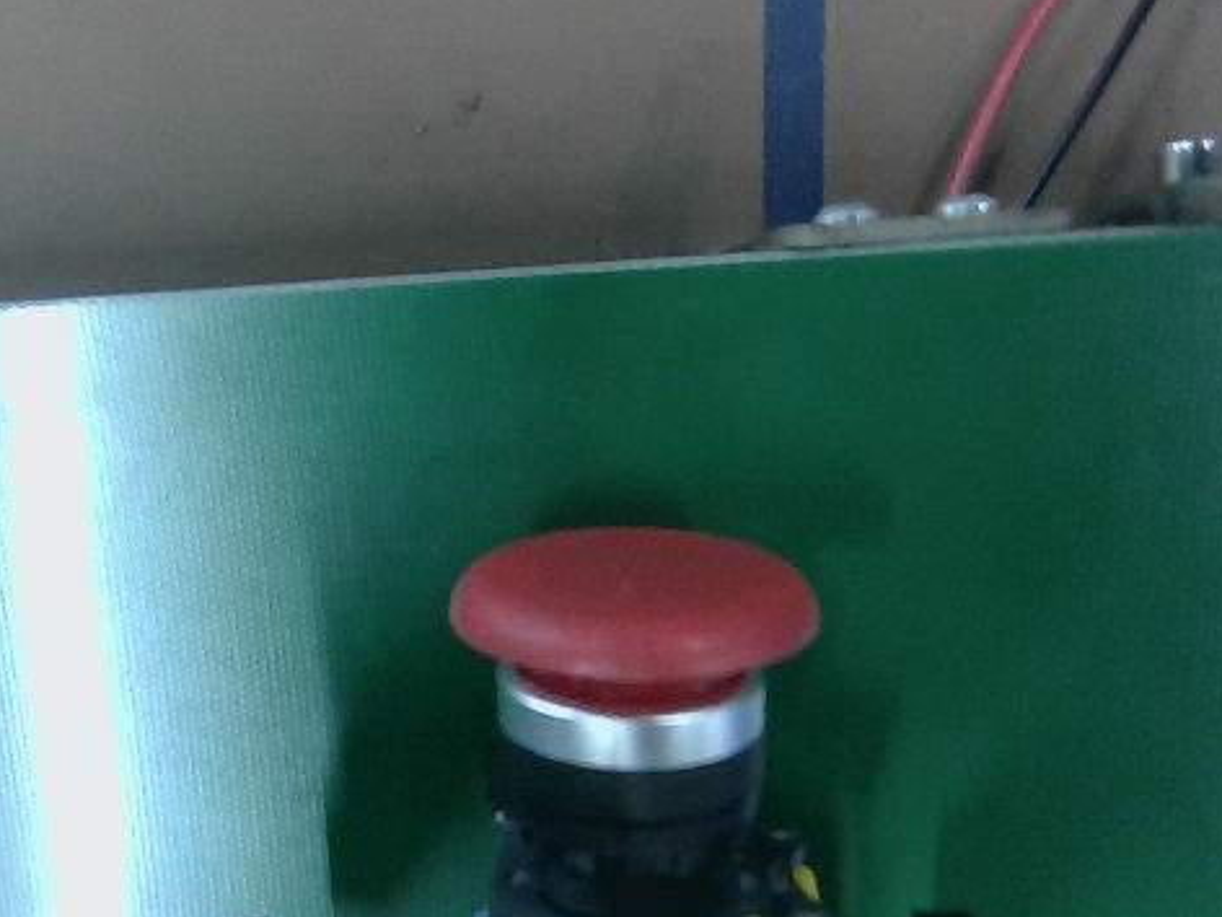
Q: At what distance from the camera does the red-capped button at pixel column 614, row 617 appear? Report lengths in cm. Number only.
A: 12.9
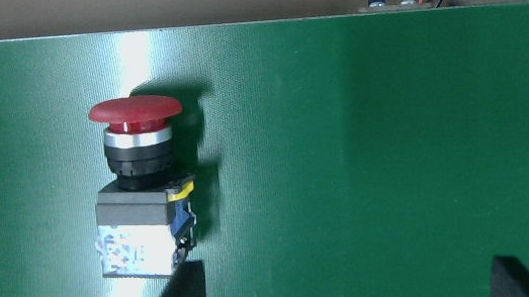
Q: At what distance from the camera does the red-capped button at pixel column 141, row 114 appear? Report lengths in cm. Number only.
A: 21.1
